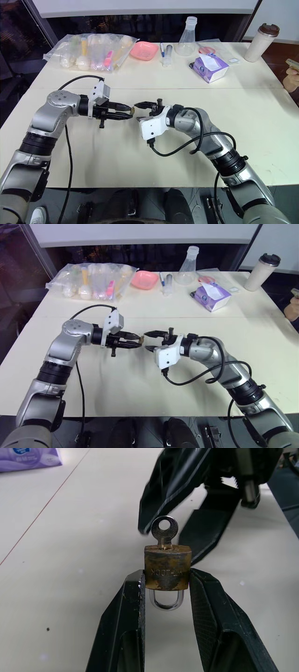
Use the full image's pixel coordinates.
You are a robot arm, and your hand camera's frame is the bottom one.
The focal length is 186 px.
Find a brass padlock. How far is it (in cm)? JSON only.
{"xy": [167, 566], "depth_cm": 9.3}
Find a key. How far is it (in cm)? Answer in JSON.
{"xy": [163, 531], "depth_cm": 9.4}
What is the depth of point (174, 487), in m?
0.088
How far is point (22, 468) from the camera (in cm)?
34.2
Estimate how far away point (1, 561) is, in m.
0.224
